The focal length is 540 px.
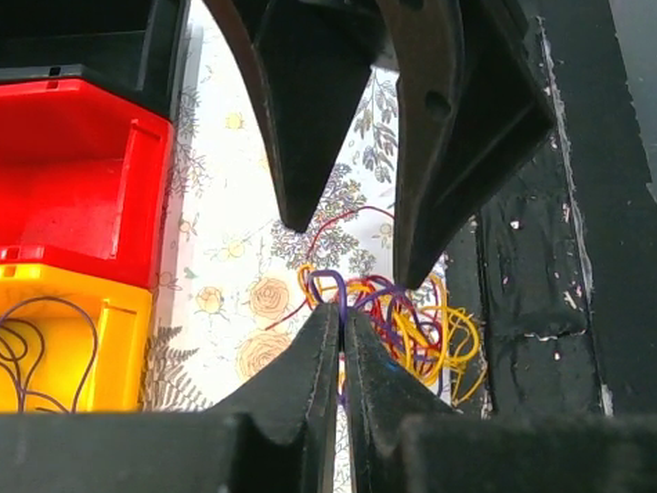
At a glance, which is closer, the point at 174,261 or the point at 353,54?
the point at 353,54

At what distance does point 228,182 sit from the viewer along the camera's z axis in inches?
15.45

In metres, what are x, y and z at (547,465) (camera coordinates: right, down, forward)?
(0.013, 0.013, 0.031)

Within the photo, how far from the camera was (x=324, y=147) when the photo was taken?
0.230 meters

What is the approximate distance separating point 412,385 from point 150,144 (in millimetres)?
320

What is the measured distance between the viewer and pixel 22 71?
34.2cm

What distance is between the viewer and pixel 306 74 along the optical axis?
8.15 inches

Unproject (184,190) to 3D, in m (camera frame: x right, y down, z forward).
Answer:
(-0.103, -0.040, 0.394)

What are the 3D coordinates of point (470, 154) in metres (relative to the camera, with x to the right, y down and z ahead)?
(0.048, -0.031, 0.181)

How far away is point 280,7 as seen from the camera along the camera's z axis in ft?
0.615

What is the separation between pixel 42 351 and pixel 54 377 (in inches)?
0.80

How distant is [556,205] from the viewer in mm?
363

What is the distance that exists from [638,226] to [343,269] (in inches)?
7.73

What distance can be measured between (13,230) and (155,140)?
0.127m

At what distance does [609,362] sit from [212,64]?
35.7 cm

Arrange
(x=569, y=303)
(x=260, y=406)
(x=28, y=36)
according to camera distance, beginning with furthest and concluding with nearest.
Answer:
(x=28, y=36) > (x=569, y=303) > (x=260, y=406)

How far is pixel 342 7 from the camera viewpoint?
0.189 m

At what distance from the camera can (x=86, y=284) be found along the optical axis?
0.309 meters

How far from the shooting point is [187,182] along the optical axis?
1.299 feet

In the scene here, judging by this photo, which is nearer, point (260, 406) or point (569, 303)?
point (260, 406)

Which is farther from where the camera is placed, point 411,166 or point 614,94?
point 614,94

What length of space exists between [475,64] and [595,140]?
0.864 feet

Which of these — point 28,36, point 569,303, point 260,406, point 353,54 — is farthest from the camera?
point 28,36
